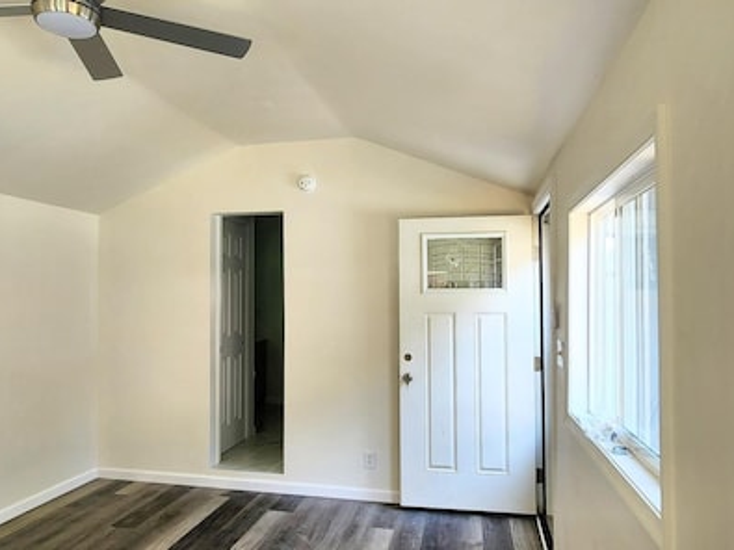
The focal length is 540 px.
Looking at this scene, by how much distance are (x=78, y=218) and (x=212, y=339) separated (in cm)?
134

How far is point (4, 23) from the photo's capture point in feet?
6.53

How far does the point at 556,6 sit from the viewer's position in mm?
1356

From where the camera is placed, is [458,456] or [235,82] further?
[458,456]

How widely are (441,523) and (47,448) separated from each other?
8.85 feet

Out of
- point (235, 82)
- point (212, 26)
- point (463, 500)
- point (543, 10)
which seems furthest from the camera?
point (463, 500)

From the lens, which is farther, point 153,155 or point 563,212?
point 153,155

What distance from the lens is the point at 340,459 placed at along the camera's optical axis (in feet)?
12.4

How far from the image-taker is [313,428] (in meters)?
3.80

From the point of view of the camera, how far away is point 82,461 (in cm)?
392

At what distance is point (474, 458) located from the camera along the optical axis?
3490 mm

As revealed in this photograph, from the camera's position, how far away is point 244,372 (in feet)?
15.7

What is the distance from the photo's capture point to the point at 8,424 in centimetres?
328

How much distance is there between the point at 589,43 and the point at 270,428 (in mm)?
4639

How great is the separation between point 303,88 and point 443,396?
208 cm

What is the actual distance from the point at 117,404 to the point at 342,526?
1997 millimetres

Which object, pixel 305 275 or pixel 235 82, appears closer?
pixel 235 82

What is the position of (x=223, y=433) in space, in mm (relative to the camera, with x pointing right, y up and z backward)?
(-1180, -1305, -4359)

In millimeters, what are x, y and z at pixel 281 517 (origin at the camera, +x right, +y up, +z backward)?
(-552, -1553, -3420)

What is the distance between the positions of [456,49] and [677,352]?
1093mm

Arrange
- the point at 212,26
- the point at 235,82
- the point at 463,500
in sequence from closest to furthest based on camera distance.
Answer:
the point at 212,26, the point at 235,82, the point at 463,500

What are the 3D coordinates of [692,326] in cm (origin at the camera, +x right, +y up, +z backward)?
(65, -10, -112)

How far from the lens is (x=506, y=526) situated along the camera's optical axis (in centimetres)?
333
